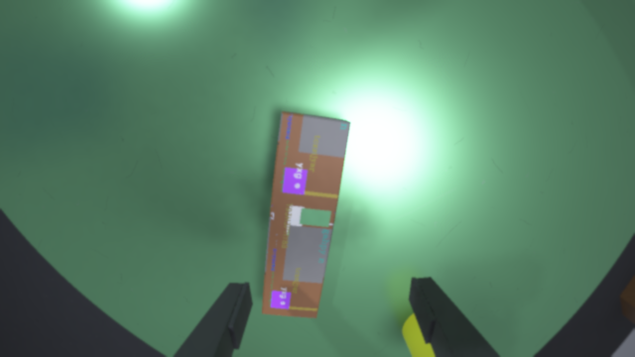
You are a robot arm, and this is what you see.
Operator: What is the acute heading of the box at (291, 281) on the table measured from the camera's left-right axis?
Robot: 82 degrees
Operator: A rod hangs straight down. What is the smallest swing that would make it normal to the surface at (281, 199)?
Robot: 0 degrees
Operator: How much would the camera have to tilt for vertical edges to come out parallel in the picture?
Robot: 74 degrees
